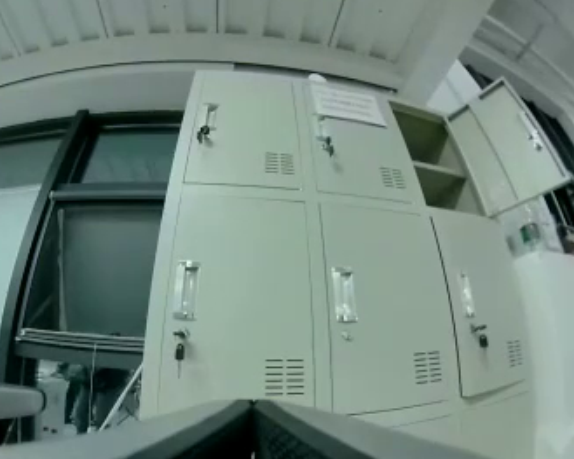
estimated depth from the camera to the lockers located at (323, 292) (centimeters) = 48.7
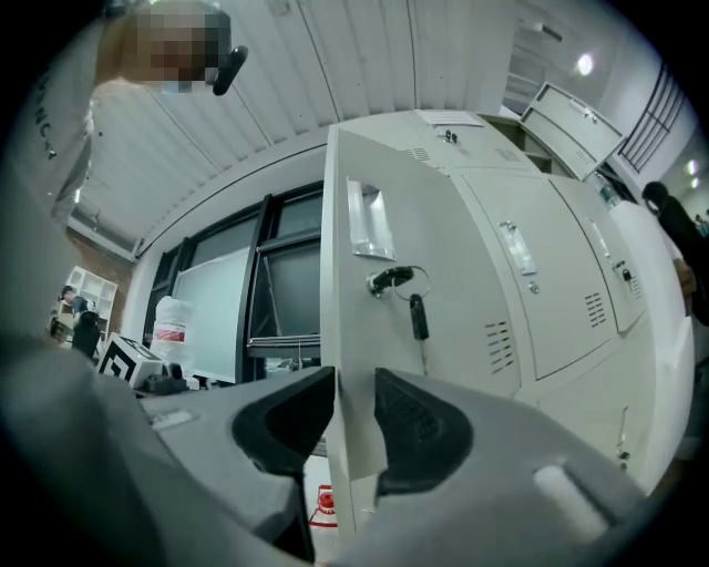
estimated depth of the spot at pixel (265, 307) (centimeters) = 132.6
